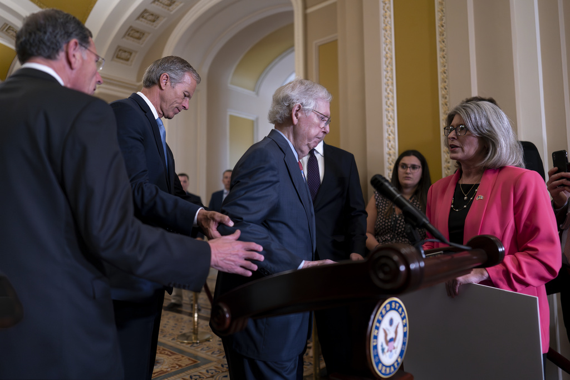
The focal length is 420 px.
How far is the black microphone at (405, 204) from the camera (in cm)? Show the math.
Opposite edges: (374, 175), (445, 243)
Actual size across the view ≈ 24.6 cm
Apparent size = √((445 - 374)² + (243 - 175)²) = 98 px
Distance = focal length · actual size / apparent size = 420 · 24.6 / 98 = 105.4 cm
